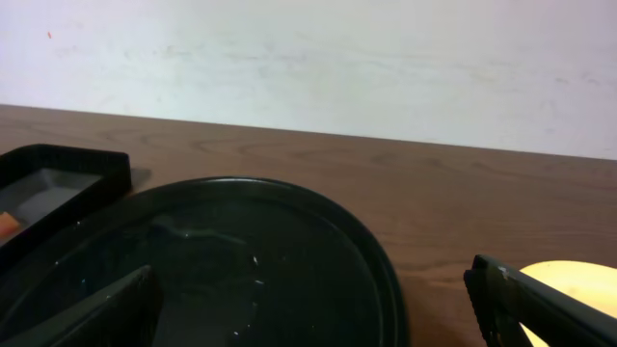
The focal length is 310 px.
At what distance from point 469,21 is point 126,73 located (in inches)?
25.43

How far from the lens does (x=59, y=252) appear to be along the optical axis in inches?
12.47

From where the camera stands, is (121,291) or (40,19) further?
(40,19)

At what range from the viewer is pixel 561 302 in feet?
0.210

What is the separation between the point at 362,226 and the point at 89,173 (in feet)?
1.353

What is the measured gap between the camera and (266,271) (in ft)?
1.015

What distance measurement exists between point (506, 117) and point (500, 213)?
217 millimetres

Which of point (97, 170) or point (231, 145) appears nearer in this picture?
point (97, 170)

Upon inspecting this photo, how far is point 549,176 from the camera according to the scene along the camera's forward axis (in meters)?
0.487

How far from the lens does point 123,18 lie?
0.587m

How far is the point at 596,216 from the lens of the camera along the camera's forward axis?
402mm

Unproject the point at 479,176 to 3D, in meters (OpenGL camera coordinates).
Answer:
(0.270, -0.007, -0.484)

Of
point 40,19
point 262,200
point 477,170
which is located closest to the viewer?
point 262,200

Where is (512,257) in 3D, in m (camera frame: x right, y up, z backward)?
(0.223, -0.093, -0.335)

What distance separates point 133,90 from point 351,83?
45.8 cm

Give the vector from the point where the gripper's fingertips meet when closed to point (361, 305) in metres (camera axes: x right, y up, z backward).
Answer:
(0.049, -0.083, -0.182)

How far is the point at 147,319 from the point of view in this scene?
0.089 m

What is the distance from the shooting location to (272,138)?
1.949 feet

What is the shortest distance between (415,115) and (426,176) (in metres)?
0.137

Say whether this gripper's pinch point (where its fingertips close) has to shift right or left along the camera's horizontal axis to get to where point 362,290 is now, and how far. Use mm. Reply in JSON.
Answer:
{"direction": "right", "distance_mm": 53}

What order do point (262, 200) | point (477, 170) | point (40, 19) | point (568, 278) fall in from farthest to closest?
point (40, 19) → point (477, 170) → point (262, 200) → point (568, 278)

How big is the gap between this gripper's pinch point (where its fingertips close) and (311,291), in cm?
20.9

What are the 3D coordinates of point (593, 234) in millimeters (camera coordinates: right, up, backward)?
(343, -75, -370)

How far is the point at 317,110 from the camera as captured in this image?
0.596 metres

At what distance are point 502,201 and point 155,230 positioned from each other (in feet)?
1.474

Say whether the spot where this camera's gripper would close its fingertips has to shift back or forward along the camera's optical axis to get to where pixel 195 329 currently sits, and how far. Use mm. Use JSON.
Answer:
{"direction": "forward", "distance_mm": 160}

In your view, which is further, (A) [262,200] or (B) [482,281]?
(A) [262,200]
